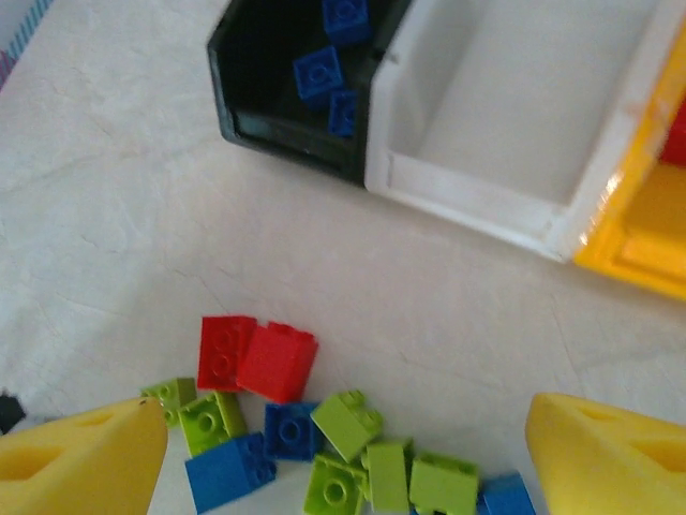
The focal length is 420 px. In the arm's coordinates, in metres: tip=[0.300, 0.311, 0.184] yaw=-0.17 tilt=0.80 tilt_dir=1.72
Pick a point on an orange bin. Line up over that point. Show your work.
Orange bin: pixel (643, 247)
Where the gripper would land: (431, 397)
Error right in the image: about 0.106 m
Error up in the image: about 0.066 m
Image right, in the arm's axes = (cos(yaw), sin(yaw)) = (cos(-0.17), sin(-0.17)) = (0.986, -0.169)
Image up, in the arm's axes = (-sin(yaw), cos(yaw)) = (0.169, 0.986)
Move = error right * image right + error up * image up = 0.106 * (0.986, -0.169) + 0.066 * (0.169, 0.986) = (0.116, 0.047) m
Goal = tip + move = (0.300, 0.311) + (0.116, 0.047) = (0.416, 0.358) m
Length of the move = sqrt(0.116^2 + 0.047^2) = 0.125 m
Lined up before moving (within 0.02 m)? 0.125 >= 0.02, so no
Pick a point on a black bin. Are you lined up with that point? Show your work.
Black bin: pixel (280, 141)
Where the gripper would land: (431, 397)
Error right in the image: about -0.084 m
Error up in the image: about 0.165 m
Image right, in the arm's axes = (cos(yaw), sin(yaw)) = (cos(-0.17), sin(-0.17)) = (0.986, -0.169)
Image up, in the arm's axes = (-sin(yaw), cos(yaw)) = (0.169, 0.986)
Move = error right * image right + error up * image up = -0.084 * (0.986, -0.169) + 0.165 * (0.169, 0.986) = (-0.055, 0.177) m
Goal = tip + move = (0.300, 0.311) + (-0.055, 0.177) = (0.245, 0.488) m
Length of the move = sqrt((-0.055)^2 + 0.177^2) = 0.185 m
Lined up (within 0.02 m)? 0.185 >= 0.02, so no
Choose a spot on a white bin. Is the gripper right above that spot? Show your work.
White bin: pixel (482, 193)
Where the gripper would land: (431, 397)
Error right in the image: about 0.040 m
Error up in the image: about 0.103 m
Image right, in the arm's axes = (cos(yaw), sin(yaw)) = (cos(-0.17), sin(-0.17)) = (0.986, -0.169)
Image up, in the arm's axes = (-sin(yaw), cos(yaw)) = (0.169, 0.986)
Move = error right * image right + error up * image up = 0.040 * (0.986, -0.169) + 0.103 * (0.169, 0.986) = (0.057, 0.095) m
Goal = tip + move = (0.300, 0.311) + (0.057, 0.095) = (0.357, 0.406) m
Length of the move = sqrt(0.057^2 + 0.095^2) = 0.111 m
Lined up (within 0.02 m)? 0.111 >= 0.02, so no
